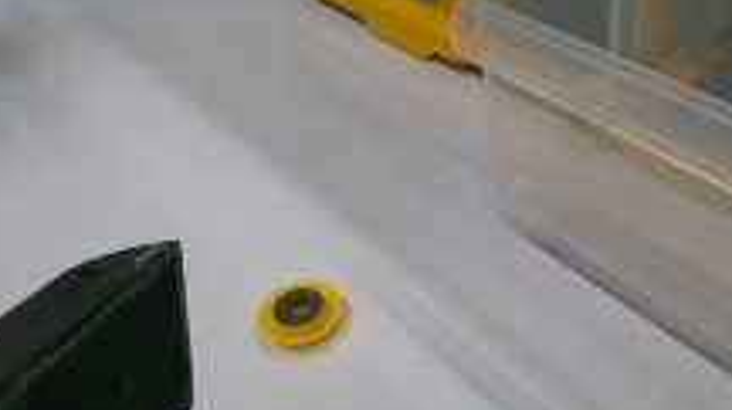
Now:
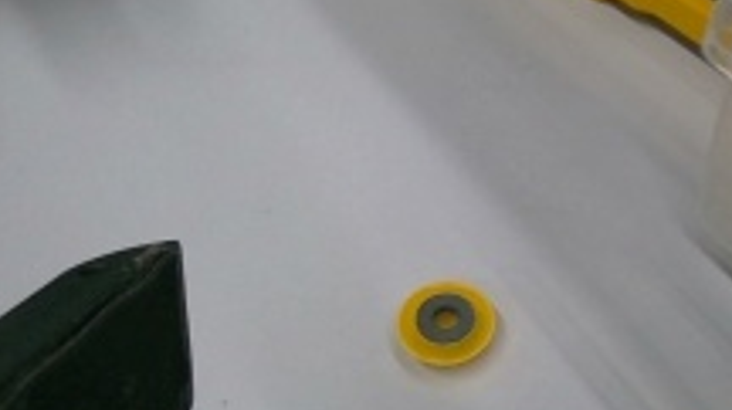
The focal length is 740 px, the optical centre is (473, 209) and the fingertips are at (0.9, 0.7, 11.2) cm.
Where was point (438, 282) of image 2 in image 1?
[291, 282]
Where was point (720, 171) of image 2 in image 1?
[502, 154]
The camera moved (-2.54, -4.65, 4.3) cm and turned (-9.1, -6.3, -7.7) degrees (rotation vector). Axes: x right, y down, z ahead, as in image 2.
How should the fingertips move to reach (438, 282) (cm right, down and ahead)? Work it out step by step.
In image 1: (291, 282)
Lens distortion: small
Without the rotation = (291, 282) rotated by (9.1, 6.3, 7.7) degrees = (375, 145)
Parallax in y = 145 − 282 = -137 px
Pixels from centre = 145 − 209 = -64 px
Depth = (focal length × move down − pixels from centre × move ahead) / parallax = (740 × (-4.65) − (-64) × 4.3) / (-137) = (-3441 − (-275.2)) / (-137) = -3165.8 / (-137) = 23.1 cm
Right of the camera = (x − centre x) × depth / focal length = (438 − 473) × 23.1 / 740 = -1.1 cm
Down from the camera = (y − centre y) × depth / focal length = (282 − 209) × 23.1 / 740 = 2.3 cm
From the fingertips = (right, down, depth) − fingertips = (-1.1, 2.3, 23.1) − (0.9, 0.7, 11.2) = (-2.0, 1.6, 11.9) cm
Is that point where the fingertips would close? no
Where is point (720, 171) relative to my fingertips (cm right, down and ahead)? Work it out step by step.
In image 1: (502, 154)
Lens distortion: small
Without the rotation = (502, 154) rotated by (9.1, 6.3, 7.7) degrees = (601, 43)
Parallax in y = 43 − 171 = -128 px
Pixels from centre = 43 − 209 = -166 px
Depth = (focal length × move down − pixels from centre × move ahead) / parallax = (740 × (-4.65) − (-166) × 4.3) / (-128) = (-3441 − (-713.8)) / (-128) = -2727.2 / (-128) = 21.3 cm
Right of the camera = (x − centre x) × depth / focal length = (720 − 473) × 21.3 / 740 = 7.1 cm
Down from the camera = (y − centre y) × depth / focal length = (171 − 209) × 21.3 / 740 = -1.1 cm
From the fingertips = (right, down, depth) − fingertips = (7.1, -1.1, 21.3) − (0.9, 0.7, 11.2) = (6.2, -1.8, 10.1) cm
Is that point where the fingertips would close? no
